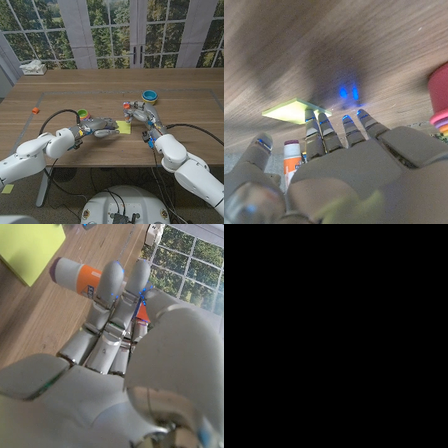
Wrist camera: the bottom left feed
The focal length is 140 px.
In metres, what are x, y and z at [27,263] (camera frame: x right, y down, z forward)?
(-0.082, -0.068, 0.168)

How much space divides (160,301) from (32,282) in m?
0.156

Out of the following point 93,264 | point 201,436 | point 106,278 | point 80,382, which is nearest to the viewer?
point 201,436

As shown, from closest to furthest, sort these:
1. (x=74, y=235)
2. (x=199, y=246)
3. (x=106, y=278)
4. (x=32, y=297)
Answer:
(x=106, y=278) < (x=32, y=297) < (x=74, y=235) < (x=199, y=246)

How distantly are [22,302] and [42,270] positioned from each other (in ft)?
0.133

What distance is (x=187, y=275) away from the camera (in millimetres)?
692

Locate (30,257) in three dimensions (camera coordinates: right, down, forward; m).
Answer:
(-0.079, -0.073, 0.168)

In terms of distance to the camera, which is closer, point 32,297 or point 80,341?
point 80,341

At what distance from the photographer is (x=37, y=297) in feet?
0.672

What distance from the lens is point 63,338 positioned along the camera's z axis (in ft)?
1.027

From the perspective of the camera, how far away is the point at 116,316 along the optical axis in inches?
4.22

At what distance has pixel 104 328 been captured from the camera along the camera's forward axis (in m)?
0.107

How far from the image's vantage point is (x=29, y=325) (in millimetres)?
213

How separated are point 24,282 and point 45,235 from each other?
51 millimetres

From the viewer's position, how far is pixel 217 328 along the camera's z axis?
62.3 centimetres

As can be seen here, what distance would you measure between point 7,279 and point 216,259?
0.930m

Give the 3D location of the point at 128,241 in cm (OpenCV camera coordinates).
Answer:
(5.9, -29.3, 47.5)

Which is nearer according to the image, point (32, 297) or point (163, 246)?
point (32, 297)

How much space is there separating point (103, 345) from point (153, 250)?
2.674 feet

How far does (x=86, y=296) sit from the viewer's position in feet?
0.450

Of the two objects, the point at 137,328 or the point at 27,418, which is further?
the point at 137,328

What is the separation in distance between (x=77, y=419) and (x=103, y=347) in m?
0.050

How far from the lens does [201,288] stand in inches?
26.33
